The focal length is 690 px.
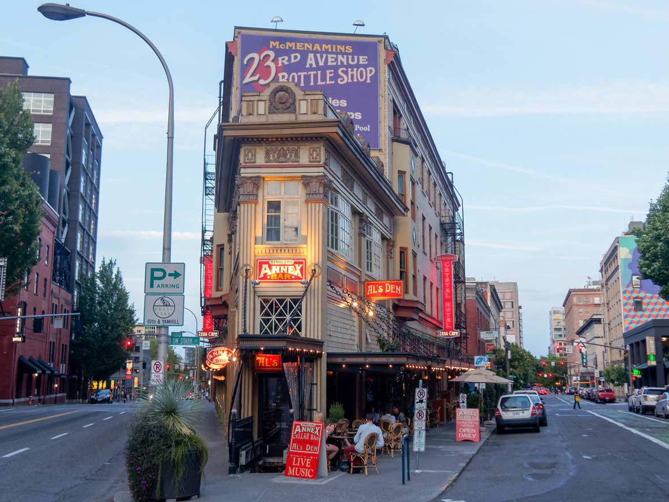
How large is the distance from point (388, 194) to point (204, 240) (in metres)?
21.9

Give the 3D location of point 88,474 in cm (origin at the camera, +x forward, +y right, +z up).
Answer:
(1598, -563, -510)

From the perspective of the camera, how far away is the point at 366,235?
26717 mm

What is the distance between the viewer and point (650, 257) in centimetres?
3776

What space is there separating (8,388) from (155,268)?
46101mm

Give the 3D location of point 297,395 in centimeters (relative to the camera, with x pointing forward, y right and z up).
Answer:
(1833, -96, -381)

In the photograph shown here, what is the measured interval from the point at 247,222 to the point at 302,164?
2.45 metres

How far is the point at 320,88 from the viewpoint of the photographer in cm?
3042

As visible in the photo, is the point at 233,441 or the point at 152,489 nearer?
the point at 152,489

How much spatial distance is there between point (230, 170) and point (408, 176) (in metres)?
11.1

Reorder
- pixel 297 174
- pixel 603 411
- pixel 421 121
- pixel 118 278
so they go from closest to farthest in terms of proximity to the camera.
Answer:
pixel 297 174, pixel 421 121, pixel 603 411, pixel 118 278

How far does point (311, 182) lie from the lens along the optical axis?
2123 cm

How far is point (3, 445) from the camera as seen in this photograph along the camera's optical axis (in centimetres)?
1998

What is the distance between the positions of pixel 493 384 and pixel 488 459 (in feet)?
84.3

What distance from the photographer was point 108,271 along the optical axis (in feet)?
246

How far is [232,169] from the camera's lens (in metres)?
24.9

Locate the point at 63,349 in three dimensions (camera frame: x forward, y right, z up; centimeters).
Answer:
(7087, -2750, -1002)

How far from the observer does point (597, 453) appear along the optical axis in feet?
64.7

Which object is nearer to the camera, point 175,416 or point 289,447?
point 175,416

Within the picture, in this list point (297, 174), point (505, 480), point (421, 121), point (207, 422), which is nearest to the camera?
point (505, 480)

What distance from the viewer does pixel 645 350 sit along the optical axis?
255 ft

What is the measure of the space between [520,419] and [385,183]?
11.2 m
